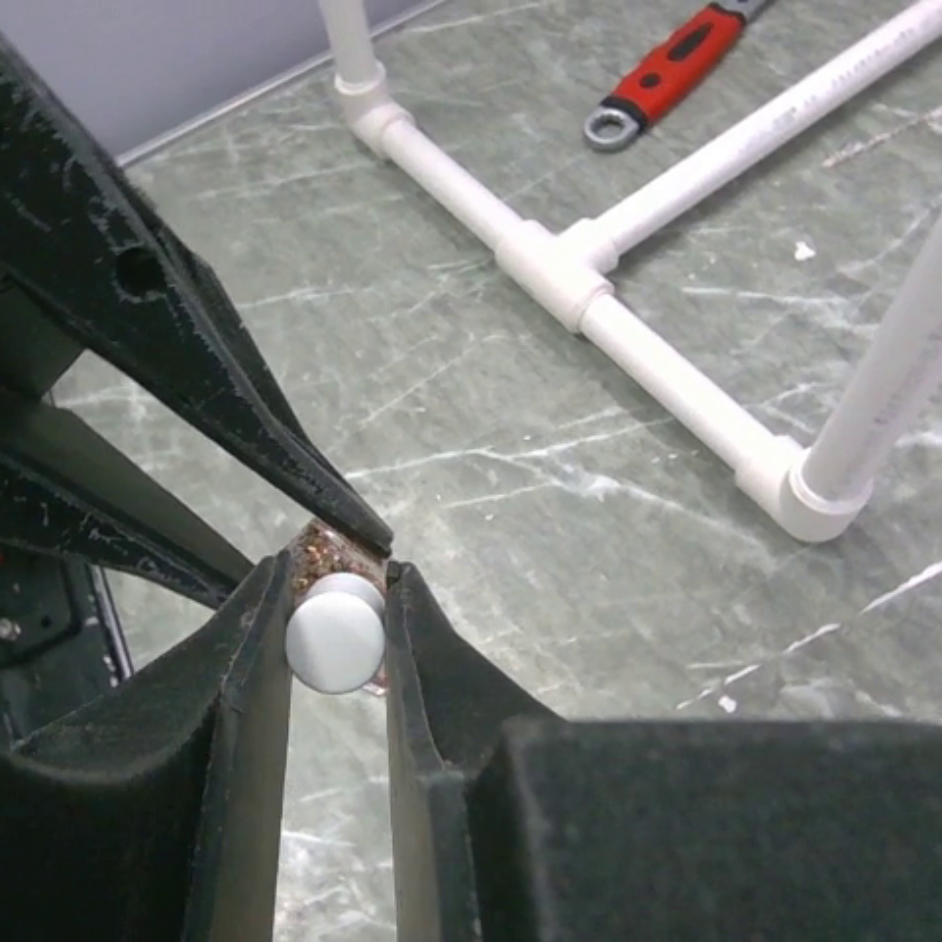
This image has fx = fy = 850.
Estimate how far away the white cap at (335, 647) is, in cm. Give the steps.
True size ≈ 1.9 cm
Edges: (335, 574), (335, 693)
Apparent size = 693 - 574 = 119 px
Distance from the camera = focal length · true size / apparent size = 850 · 1.9 / 119 = 13.6 cm
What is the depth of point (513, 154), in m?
0.554
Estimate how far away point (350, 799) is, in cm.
39.8
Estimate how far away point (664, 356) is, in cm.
43.3
